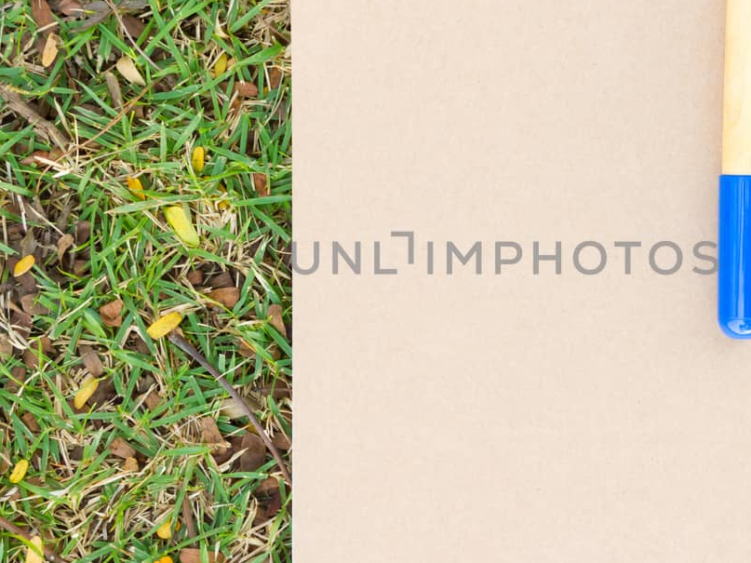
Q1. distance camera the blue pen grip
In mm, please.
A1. Somewhere near 297 mm.

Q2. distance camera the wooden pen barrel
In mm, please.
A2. 296 mm or so.

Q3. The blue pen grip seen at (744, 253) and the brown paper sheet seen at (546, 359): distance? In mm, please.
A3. It comes to 61 mm.

